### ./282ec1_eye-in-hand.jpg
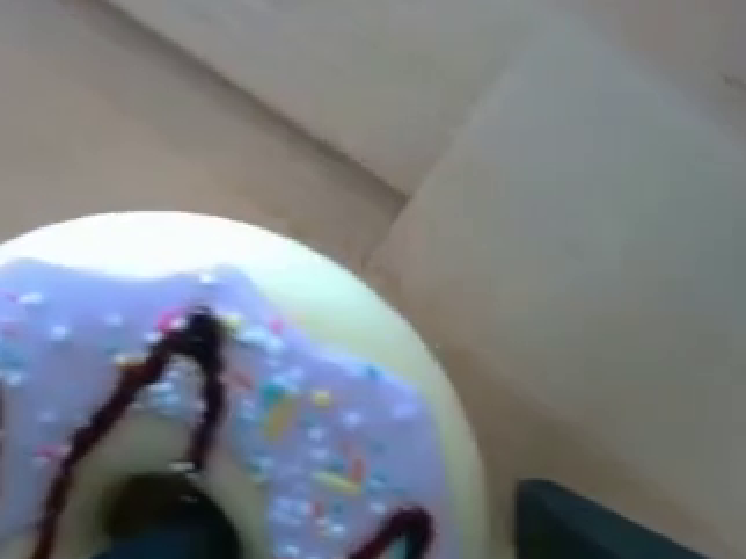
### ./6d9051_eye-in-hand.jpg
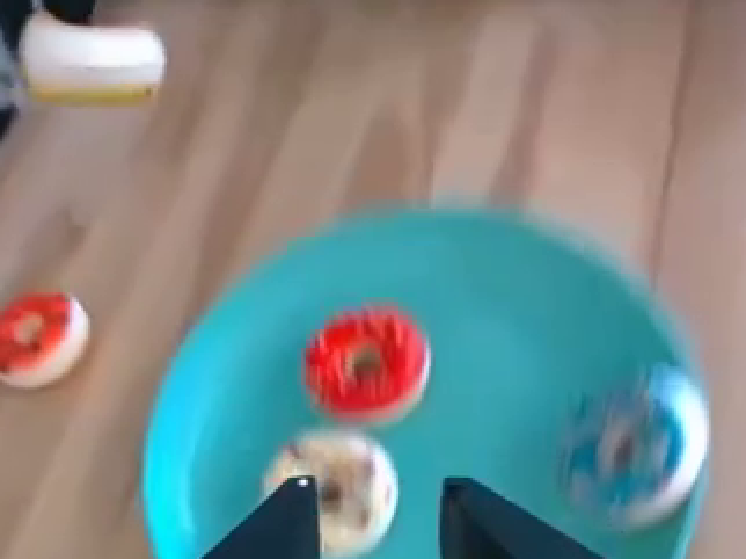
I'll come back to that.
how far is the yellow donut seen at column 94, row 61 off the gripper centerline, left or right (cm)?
6.9 cm left
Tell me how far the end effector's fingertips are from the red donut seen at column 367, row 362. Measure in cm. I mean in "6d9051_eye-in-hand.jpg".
18.2 cm
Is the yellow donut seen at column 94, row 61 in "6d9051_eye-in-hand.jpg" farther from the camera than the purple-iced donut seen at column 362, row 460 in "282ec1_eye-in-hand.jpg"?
yep
